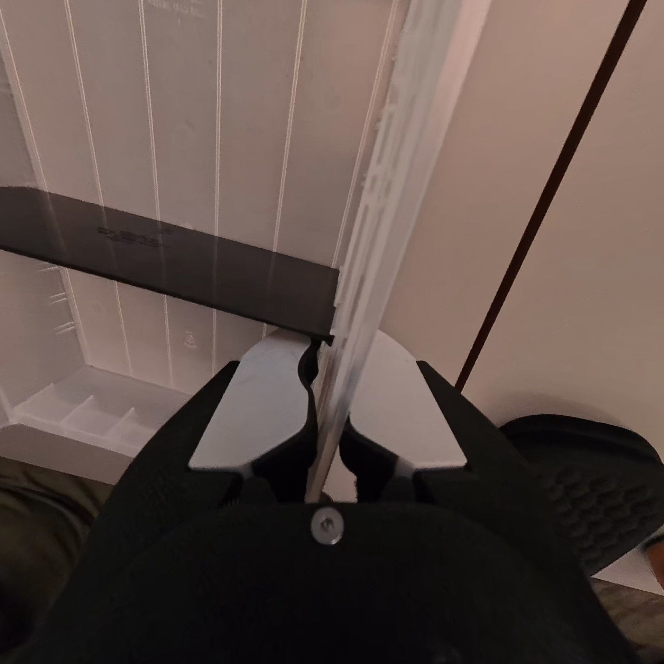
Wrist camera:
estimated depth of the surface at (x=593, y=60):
105 mm
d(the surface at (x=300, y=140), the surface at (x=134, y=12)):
84 mm
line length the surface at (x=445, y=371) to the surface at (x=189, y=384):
192 mm
